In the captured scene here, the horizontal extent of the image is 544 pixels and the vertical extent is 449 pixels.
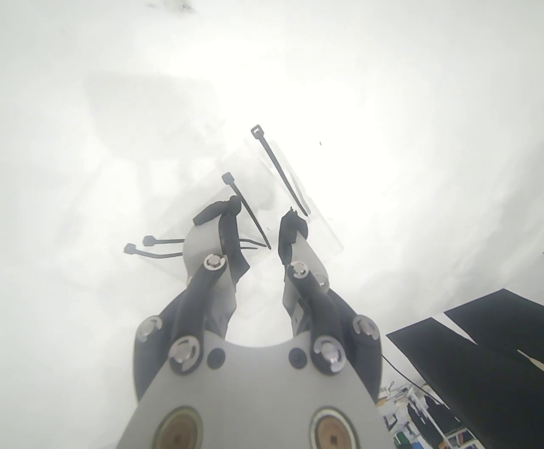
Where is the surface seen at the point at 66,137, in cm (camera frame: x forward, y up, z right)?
(10.6, 4.8, -10.9)

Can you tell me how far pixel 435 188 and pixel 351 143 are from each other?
4.69 inches

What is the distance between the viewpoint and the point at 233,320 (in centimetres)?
21.1

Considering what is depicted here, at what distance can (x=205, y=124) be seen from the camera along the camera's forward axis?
0.119 meters

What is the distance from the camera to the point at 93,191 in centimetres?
12.1

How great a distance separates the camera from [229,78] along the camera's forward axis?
11.1 cm

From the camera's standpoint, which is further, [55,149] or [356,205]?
[356,205]

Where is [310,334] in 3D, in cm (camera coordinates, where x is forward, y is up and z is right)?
(6.6, -3.9, 1.7)

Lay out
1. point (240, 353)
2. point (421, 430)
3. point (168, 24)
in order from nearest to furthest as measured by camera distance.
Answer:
point (240, 353), point (168, 24), point (421, 430)

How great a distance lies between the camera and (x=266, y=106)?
122 mm

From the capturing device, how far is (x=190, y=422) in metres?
0.046

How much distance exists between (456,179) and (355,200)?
0.384 feet

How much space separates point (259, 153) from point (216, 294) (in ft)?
0.319

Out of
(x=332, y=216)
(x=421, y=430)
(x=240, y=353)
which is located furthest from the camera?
(x=421, y=430)

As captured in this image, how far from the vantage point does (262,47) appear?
0.108 meters

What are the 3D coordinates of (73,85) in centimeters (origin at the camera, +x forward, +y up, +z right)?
(9.7, 7.1, -9.7)

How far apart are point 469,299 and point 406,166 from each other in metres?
0.356

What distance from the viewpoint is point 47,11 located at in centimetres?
8.4

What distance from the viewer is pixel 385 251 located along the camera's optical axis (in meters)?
0.221

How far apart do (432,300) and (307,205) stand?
1.021ft

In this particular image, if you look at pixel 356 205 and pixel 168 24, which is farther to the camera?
pixel 356 205

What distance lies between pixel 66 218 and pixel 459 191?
352 mm
